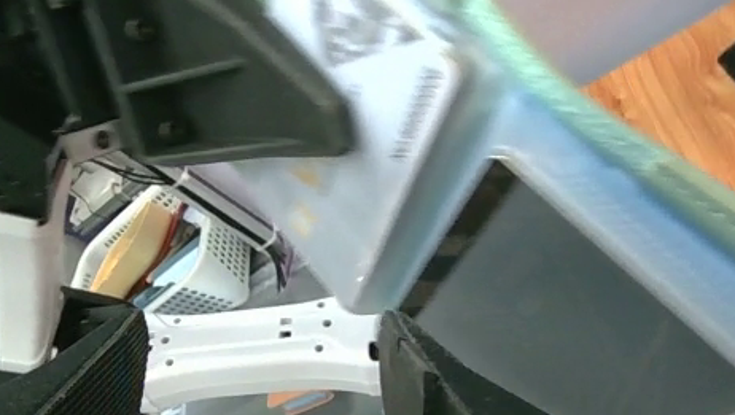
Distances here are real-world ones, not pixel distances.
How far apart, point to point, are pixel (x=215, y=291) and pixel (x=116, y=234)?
That's roughly 11.5 inches.

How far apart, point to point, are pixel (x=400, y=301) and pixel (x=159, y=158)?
That's roughly 3.2 inches.

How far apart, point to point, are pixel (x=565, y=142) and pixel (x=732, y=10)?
That's roughly 22.4 inches.

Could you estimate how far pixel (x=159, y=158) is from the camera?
Around 7.7 inches.

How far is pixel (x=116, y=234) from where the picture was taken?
It's roughly 39.4 inches from the lens.

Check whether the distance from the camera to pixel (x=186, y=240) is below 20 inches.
no

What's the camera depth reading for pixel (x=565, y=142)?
Depth: 5.0 inches.

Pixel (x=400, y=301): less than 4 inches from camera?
no

